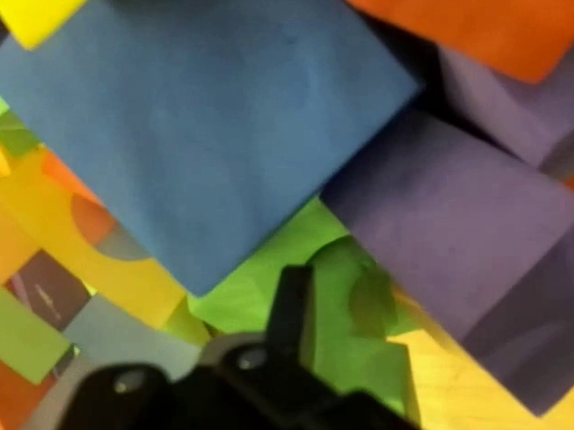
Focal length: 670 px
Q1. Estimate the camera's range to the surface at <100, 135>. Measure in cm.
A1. Looks like 15.9 centimeters.

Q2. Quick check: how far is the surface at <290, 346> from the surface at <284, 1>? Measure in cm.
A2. Best guess: 7.2 centimeters.

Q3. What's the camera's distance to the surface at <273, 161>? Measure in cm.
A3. It's about 15.0 centimeters away.

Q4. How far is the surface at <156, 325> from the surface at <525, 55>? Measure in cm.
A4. It comes to 16.4 centimeters.

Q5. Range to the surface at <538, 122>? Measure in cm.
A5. 11.6 centimeters from the camera.

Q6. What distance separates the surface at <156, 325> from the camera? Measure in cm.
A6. The depth is 23.0 centimeters.

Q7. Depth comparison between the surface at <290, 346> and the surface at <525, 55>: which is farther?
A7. Looks like the surface at <290, 346>.

